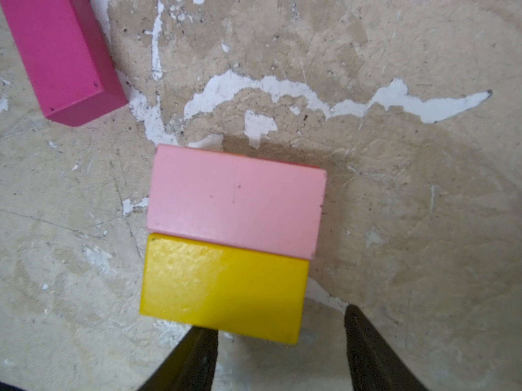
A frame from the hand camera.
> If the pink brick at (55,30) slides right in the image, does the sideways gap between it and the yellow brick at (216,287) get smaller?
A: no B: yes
B
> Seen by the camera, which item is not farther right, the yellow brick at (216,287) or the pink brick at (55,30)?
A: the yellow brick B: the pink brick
B
